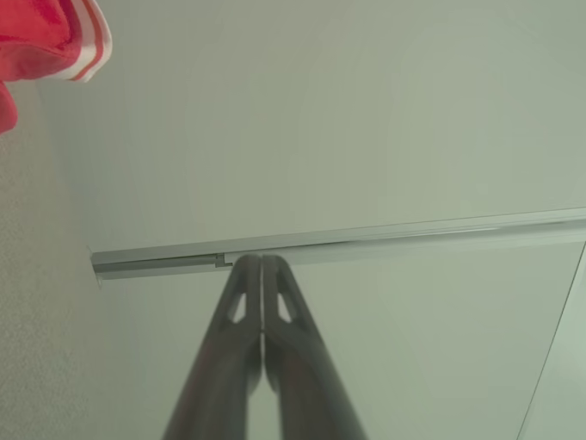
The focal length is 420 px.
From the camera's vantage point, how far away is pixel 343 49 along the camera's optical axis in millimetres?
553

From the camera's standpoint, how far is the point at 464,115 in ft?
1.98

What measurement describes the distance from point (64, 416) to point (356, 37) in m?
0.52

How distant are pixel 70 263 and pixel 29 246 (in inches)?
2.64

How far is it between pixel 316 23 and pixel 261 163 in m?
0.19

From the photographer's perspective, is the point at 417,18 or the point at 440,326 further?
the point at 440,326

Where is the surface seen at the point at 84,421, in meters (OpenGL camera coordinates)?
(-0.172, -0.167, -0.328)

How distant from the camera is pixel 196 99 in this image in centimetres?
56.1

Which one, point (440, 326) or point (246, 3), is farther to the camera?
point (440, 326)

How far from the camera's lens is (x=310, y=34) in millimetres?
541

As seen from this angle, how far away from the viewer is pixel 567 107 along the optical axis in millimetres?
612

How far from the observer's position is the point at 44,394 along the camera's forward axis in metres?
0.27

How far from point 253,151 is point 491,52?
13.50 inches

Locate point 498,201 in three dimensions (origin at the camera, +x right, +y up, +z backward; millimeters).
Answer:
(318, 29, -666)

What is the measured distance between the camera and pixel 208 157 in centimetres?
59.3

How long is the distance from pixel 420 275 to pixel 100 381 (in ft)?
1.73

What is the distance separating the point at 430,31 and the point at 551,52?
0.557ft

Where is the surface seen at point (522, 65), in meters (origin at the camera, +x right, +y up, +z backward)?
(0.307, 0.206, -0.581)

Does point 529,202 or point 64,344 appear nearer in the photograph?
point 64,344

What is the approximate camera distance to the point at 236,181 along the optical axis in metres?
0.61

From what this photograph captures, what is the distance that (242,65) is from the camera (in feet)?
1.80

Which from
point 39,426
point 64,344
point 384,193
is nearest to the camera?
point 39,426

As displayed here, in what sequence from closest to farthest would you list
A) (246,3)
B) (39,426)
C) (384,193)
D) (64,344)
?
(39,426) → (64,344) → (246,3) → (384,193)
